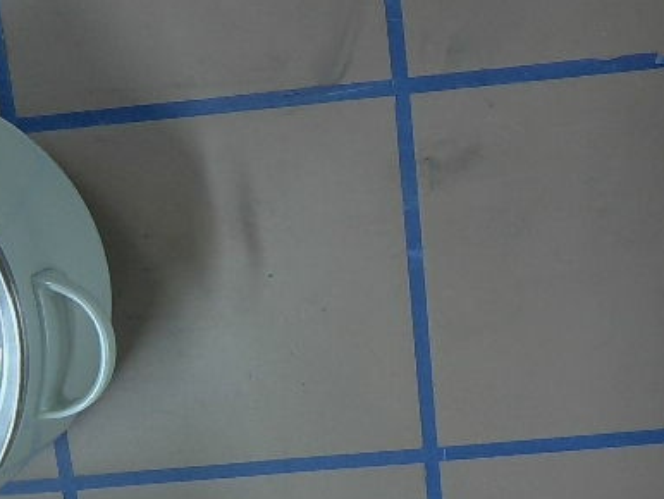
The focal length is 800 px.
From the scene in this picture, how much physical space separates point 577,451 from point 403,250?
0.176 metres

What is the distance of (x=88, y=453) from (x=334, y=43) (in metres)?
0.315

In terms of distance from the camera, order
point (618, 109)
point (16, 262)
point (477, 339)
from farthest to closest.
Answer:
point (477, 339), point (618, 109), point (16, 262)

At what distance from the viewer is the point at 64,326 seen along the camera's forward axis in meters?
0.420

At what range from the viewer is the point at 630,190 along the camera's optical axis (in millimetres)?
483

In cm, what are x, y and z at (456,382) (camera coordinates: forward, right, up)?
(51.4, 8.1, -8.7)

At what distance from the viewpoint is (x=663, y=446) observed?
512 mm

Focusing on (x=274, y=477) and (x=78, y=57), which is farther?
(x=274, y=477)

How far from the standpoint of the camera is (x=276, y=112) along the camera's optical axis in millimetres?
491

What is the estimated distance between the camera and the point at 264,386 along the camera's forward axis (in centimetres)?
52.5

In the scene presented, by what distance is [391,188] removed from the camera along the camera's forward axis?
0.494m

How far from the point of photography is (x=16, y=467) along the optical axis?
412 mm

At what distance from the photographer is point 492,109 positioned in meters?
0.480

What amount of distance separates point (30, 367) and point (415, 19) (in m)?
0.288

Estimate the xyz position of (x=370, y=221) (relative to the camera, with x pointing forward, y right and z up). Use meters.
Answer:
(0.499, 0.024, 0.018)

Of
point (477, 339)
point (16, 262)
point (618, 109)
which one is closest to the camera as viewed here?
point (16, 262)

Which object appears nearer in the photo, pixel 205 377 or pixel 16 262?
pixel 16 262

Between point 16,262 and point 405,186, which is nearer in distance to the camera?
point 16,262

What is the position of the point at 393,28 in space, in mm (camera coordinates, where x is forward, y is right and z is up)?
(476, 37, 133)

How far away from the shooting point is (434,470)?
0.527 metres

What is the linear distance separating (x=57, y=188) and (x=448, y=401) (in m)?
0.275

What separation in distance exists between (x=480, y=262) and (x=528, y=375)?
0.082 meters

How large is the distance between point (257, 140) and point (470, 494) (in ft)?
0.890
